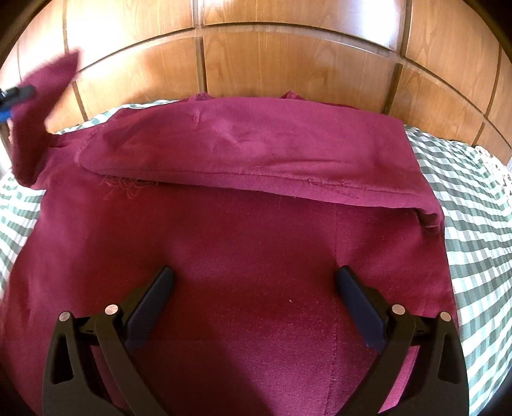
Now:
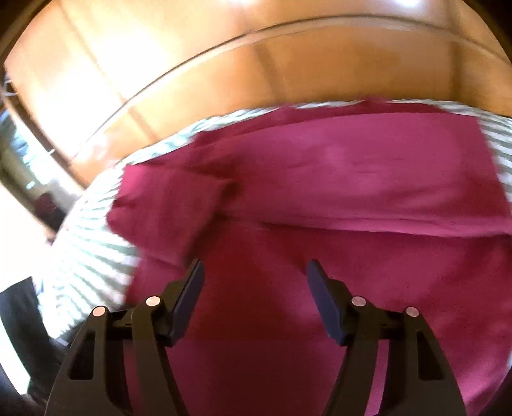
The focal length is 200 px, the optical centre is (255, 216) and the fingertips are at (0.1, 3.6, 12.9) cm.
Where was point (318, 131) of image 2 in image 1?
[217, 104]
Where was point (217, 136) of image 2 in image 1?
[132, 113]
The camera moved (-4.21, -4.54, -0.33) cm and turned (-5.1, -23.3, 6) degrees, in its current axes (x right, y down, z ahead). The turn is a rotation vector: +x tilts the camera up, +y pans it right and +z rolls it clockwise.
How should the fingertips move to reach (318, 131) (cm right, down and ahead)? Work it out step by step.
In image 1: (217, 104)
Lens distortion: too large to triangulate
Depth ≈ 18.1 cm
Right of the camera ≈ 6.4 cm
Down from the camera ≈ -8.6 cm
From the fingertips = (right, down, depth) - fingertips = (6.4, -8.6, 18.1) - (0.1, 3.6, 12.9) = (6.3, -12.2, 5.2) cm
Between the fingers? no
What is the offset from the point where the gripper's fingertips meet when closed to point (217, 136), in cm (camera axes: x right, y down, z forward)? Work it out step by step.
In image 1: (132, 113)
Lens distortion: too large to triangulate
Depth ≈ 29.6 cm
Right of the camera ≈ -6.1 cm
Down from the camera ≈ -12.8 cm
From the fingertips = (right, down, depth) - fingertips = (-6.1, -12.8, 29.6) - (0.1, 3.6, 12.9) = (-6.2, -16.4, 16.7) cm
Between the fingers? no
